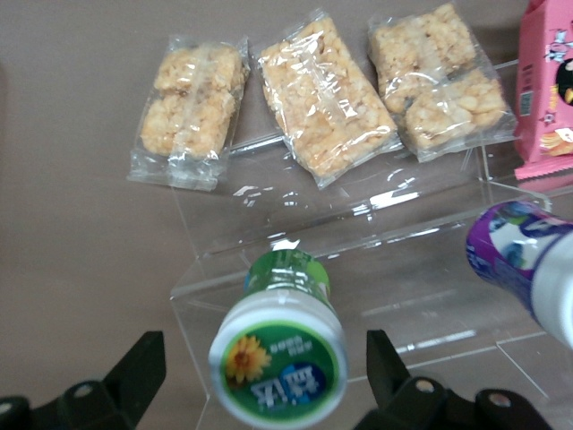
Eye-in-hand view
- What lateral correction lines the TCP up with the purple blue-lidded canister seen at <529, 259> in inches?
= right 4.4
